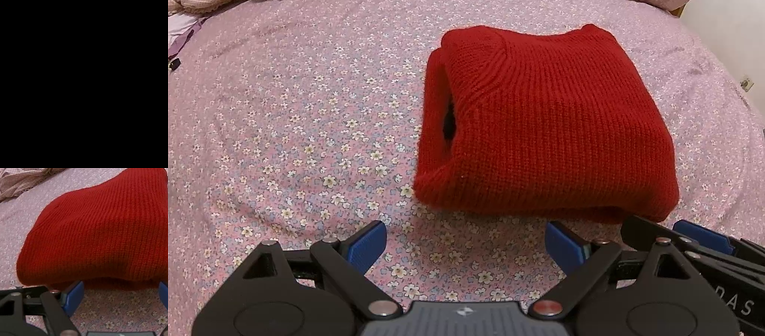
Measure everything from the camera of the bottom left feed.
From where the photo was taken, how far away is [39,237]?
0.239 meters

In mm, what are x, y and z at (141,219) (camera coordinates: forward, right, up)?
(179, 60, 35)

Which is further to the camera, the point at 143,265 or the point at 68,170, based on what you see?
the point at 68,170

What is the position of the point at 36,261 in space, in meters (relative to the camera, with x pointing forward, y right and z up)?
(0.224, -0.063, -0.012)

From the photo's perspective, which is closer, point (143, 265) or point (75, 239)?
point (143, 265)

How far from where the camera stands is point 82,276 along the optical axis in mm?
199

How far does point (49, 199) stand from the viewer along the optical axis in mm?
578

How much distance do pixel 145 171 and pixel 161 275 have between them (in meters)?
0.179

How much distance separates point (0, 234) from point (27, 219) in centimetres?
13.0

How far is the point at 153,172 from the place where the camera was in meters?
0.248

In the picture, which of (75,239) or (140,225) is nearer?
(140,225)

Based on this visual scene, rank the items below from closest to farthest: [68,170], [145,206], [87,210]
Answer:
[145,206] → [87,210] → [68,170]

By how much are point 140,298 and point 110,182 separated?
0.186 meters

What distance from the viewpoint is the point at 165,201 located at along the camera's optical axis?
0.207 metres

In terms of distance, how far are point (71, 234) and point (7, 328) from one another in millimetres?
158

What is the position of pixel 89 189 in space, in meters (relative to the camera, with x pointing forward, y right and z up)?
(0.291, 0.006, 0.106)

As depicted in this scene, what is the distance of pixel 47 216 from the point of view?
0.883ft

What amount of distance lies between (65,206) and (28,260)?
10.2 centimetres

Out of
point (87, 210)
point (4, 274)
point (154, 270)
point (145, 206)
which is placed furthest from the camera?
point (4, 274)

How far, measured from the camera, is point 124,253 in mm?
172

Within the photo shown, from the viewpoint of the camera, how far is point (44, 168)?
73.3 cm

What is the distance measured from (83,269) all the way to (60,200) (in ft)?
0.507

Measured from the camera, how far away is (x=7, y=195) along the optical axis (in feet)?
2.753
